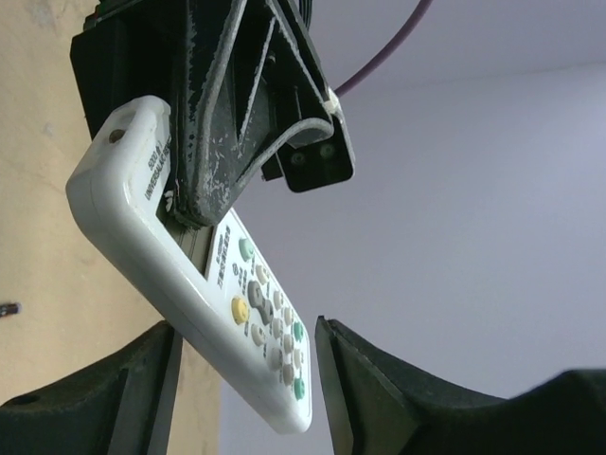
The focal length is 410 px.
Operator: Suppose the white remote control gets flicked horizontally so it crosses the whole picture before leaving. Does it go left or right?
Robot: Right.
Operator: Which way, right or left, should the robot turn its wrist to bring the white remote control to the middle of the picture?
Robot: Left.
